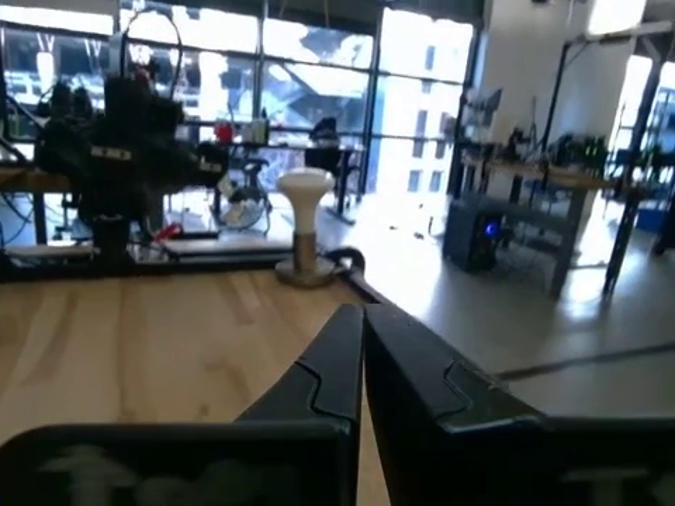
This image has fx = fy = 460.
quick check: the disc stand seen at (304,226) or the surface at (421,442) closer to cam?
The surface at (421,442)
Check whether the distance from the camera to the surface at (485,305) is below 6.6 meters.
Yes
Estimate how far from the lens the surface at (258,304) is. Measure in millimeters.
658 millimeters
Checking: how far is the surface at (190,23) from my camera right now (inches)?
166.6 inches
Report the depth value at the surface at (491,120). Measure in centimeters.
386.2 centimeters
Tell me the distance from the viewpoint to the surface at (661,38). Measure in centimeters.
393.8 centimeters
